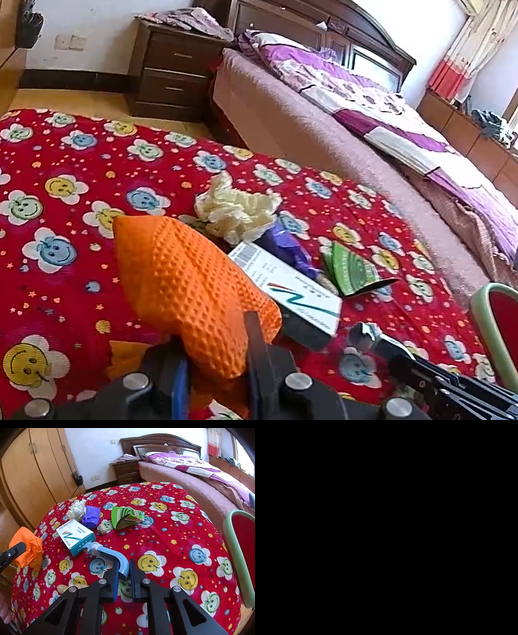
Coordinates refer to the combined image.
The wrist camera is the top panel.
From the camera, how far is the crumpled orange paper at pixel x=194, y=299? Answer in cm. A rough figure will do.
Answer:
about 9 centimeters
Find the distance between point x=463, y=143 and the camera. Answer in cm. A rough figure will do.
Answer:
about 273 centimeters
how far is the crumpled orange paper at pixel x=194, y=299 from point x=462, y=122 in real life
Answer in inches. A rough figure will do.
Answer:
about 137 inches
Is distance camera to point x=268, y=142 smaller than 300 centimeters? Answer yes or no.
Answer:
yes
